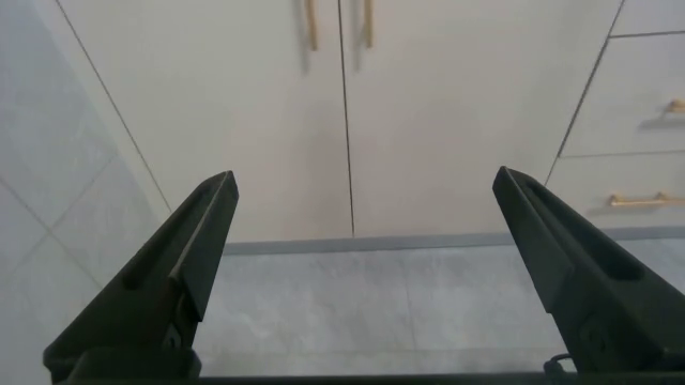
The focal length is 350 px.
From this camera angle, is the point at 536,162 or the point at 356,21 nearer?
the point at 356,21

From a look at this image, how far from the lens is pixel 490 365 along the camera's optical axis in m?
0.687

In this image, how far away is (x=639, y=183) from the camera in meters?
0.707

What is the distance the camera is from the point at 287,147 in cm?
62.0

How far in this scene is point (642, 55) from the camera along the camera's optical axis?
0.527 metres

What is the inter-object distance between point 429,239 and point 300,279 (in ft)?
1.060

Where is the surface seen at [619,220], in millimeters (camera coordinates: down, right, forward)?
(59, 633, 784)

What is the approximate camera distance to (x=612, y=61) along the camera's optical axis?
534 mm

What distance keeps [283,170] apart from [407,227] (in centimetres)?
30.0

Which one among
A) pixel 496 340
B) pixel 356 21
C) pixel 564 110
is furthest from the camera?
pixel 496 340

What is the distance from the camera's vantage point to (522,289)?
79.5 cm

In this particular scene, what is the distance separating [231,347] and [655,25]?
90.9 cm

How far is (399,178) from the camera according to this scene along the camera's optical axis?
0.676 metres

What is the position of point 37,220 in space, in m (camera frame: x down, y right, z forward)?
(0.034, -0.400, 0.463)

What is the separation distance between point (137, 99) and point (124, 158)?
0.428 ft

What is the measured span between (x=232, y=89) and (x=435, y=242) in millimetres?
576

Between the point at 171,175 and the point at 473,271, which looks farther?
the point at 473,271

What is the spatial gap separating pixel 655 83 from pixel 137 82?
32.34 inches

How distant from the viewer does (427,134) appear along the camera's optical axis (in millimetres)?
610

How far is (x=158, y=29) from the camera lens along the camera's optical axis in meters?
0.485

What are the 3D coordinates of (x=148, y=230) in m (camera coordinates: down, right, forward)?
(0.070, -0.379, 0.693)

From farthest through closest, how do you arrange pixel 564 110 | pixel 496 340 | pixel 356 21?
pixel 496 340 > pixel 564 110 > pixel 356 21
